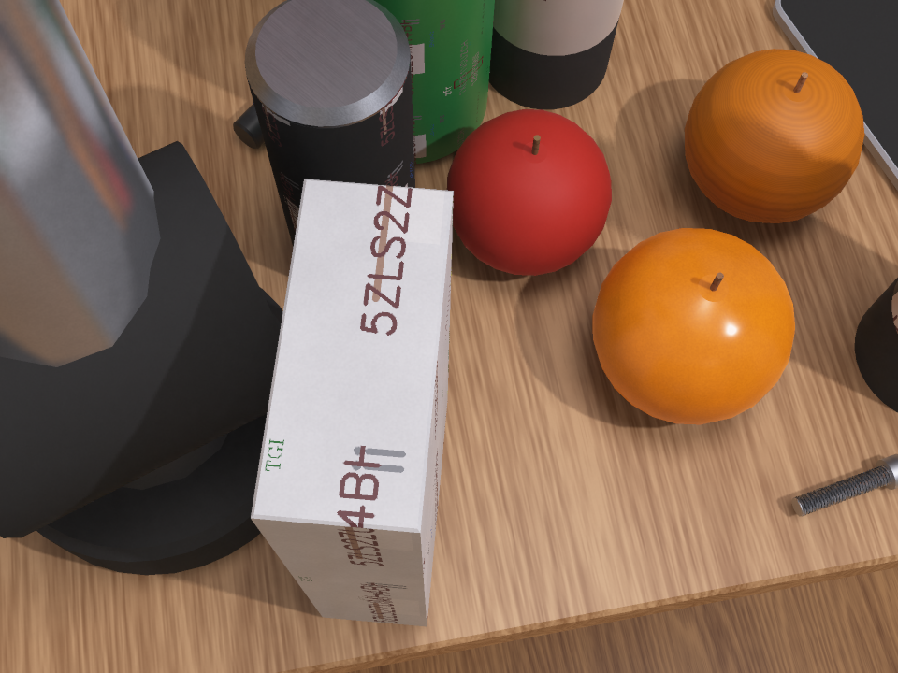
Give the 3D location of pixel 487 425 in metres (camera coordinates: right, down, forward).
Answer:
(0.016, 0.036, 0.433)

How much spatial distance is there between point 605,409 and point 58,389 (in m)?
0.22

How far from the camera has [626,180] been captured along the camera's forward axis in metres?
0.48

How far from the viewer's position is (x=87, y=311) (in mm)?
291

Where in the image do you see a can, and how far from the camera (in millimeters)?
(332, 95), 333 millimeters

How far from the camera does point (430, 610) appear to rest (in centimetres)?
40.5

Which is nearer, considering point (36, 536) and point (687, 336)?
point (687, 336)

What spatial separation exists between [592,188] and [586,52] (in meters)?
0.08

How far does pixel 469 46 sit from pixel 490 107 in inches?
3.14

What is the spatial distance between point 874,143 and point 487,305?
7.45 inches

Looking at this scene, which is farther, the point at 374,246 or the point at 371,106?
the point at 371,106

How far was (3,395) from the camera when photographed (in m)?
0.30

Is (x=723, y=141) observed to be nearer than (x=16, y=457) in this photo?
No

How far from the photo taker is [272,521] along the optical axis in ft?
0.81

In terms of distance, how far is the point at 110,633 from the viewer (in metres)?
0.40

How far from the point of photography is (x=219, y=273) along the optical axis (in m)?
0.31

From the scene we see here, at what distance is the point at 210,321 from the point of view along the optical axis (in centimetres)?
30.9

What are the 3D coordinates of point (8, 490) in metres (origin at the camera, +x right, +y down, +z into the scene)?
(-0.126, 0.044, 0.306)
